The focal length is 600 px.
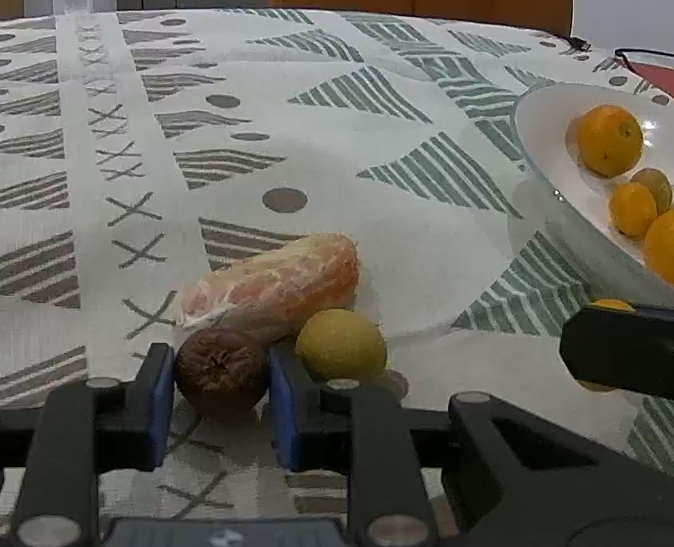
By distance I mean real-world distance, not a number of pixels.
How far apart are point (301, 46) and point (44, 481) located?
1.139 ft

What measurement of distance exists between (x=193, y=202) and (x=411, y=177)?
0.103 metres

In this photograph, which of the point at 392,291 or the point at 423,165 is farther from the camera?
the point at 423,165

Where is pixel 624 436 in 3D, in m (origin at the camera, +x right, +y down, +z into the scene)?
(0.097, 0.055, 0.176)

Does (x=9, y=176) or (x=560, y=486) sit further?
(x=9, y=176)

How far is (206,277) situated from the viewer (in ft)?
0.617

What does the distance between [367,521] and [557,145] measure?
26.9 centimetres

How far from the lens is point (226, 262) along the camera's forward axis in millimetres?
208

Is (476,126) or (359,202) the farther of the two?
(476,126)

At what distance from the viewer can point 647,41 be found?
0.947 metres

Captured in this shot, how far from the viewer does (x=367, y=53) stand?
14.72 inches

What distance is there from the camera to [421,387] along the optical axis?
18.1cm

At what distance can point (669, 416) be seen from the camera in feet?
0.609

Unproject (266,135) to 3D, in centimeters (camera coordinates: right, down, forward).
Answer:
(-3.2, -6.5, 27.4)

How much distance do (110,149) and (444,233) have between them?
0.149m

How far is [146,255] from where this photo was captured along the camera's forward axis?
0.199 metres

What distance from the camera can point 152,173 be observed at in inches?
9.04

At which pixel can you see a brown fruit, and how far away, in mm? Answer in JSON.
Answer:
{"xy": [221, 381], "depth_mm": 151}
